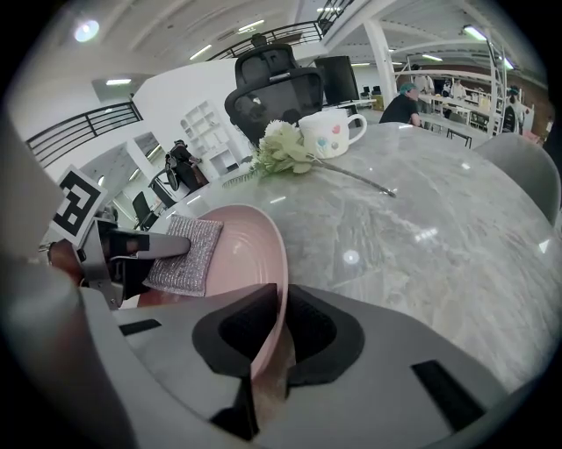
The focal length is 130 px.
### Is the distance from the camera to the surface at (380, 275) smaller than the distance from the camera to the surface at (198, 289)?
yes

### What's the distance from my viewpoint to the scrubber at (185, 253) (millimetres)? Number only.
164

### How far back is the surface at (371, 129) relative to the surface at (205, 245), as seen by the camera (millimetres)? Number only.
125

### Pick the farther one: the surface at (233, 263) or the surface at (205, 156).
surface at (205, 156)

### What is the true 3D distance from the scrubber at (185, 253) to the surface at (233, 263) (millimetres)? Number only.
79

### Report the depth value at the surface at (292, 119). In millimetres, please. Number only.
603

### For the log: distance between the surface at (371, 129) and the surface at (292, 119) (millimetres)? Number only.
445

